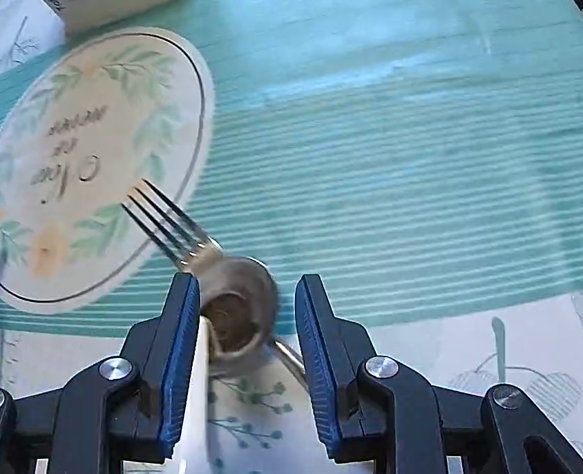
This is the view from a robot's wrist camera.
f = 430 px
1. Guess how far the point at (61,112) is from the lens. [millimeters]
262
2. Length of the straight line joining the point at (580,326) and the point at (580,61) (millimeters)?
150
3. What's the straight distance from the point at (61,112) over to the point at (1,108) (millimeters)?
86
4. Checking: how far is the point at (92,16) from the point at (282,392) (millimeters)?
320
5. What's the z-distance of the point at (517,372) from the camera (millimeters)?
148
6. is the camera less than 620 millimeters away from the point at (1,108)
yes
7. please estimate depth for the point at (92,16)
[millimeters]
293
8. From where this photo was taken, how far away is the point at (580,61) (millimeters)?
191
